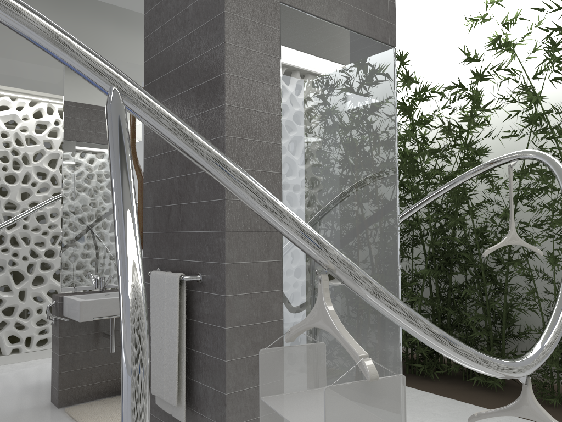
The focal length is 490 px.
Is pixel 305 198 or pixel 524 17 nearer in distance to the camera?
pixel 305 198

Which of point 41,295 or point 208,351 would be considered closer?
point 208,351

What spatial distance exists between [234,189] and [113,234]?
11.0 feet

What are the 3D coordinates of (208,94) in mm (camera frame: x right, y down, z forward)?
(-319, -512, 2149)

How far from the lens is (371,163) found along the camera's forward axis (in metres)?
2.66

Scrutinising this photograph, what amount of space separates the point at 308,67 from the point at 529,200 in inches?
128

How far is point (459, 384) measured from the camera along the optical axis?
4.87m

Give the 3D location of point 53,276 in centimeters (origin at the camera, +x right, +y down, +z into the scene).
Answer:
(-329, 95, 703)

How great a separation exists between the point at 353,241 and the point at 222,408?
3.42 ft

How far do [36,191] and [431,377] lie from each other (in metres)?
4.98

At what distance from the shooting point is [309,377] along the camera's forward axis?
136 centimetres

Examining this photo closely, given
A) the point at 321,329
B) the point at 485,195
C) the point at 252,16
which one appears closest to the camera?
the point at 252,16

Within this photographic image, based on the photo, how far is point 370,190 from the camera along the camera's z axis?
8.67ft

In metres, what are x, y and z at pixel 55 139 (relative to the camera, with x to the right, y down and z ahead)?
(-2.79, -0.89, 6.03)

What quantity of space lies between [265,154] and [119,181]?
1.38 m

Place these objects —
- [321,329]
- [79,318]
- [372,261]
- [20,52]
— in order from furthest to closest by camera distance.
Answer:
[20,52], [79,318], [372,261], [321,329]

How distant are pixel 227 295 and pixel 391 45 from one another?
176 cm

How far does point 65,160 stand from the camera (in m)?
3.94

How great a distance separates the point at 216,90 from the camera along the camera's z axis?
2.10m

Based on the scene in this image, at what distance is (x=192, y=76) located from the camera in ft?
7.43

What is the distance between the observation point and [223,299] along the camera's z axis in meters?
2.02

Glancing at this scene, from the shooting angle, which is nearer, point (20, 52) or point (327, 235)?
point (327, 235)

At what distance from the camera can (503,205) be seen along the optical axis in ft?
16.2
